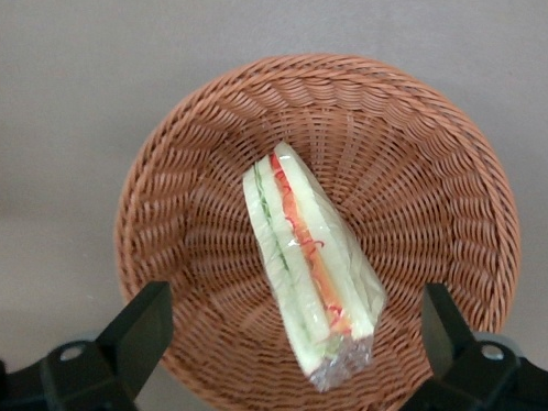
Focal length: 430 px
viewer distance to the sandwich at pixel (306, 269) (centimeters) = 26
